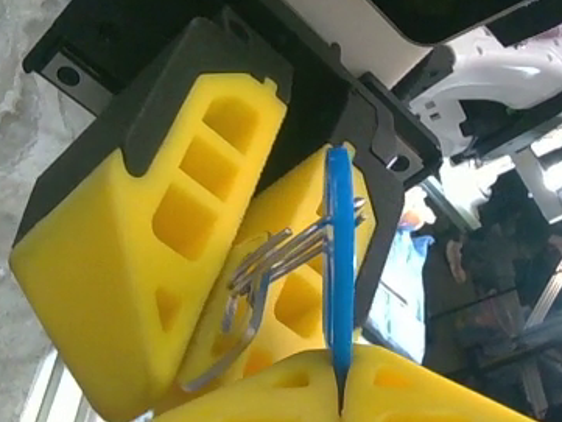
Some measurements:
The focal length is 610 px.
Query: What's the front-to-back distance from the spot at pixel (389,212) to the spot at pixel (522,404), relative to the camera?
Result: 3.038 meters.
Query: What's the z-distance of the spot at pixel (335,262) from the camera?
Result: 0.077 meters.
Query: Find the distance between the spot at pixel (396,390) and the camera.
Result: 0.078 meters.
